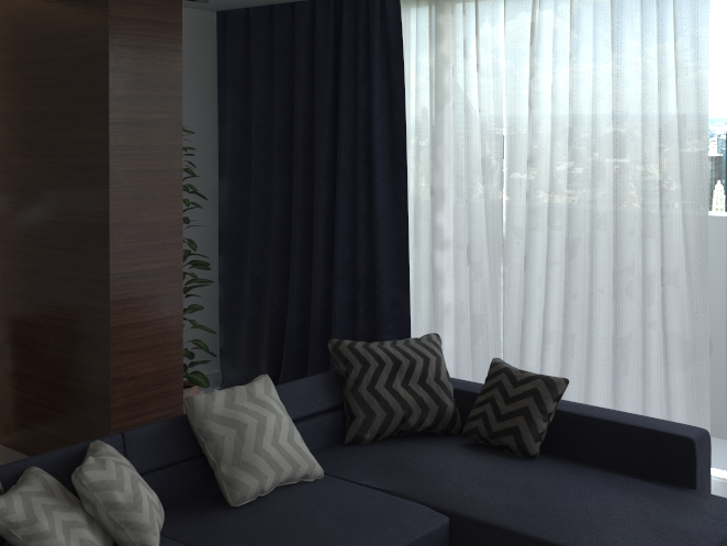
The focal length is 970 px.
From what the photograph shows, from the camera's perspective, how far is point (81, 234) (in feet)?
15.9

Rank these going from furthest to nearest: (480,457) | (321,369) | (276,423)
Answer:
1. (321,369)
2. (480,457)
3. (276,423)

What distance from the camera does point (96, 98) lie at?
15.3 feet

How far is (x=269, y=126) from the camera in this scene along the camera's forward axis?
6227mm

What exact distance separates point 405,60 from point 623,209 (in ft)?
5.11

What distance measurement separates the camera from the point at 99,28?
15.1ft

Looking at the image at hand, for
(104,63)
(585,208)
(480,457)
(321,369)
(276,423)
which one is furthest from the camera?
(321,369)

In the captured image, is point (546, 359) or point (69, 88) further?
point (546, 359)

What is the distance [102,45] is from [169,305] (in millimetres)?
1362

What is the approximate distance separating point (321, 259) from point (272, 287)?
0.48 meters

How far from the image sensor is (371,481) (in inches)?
162

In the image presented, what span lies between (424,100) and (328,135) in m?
0.68

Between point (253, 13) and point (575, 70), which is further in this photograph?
point (253, 13)

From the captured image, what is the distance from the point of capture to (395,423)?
14.9 feet

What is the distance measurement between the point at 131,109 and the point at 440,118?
1.74 meters

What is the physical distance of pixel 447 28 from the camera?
5367mm

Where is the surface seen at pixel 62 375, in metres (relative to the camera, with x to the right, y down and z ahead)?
(-1.55, 0.52, 5.06)

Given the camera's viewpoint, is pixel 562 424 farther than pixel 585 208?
No

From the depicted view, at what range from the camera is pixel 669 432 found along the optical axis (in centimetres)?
411

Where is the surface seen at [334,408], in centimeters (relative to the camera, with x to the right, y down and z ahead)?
(-14, 62, 461)

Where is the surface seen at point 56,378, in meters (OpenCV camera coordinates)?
(-1.59, 0.54, 5.09)

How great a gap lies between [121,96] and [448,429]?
7.32ft

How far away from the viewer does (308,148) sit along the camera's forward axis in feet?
19.8
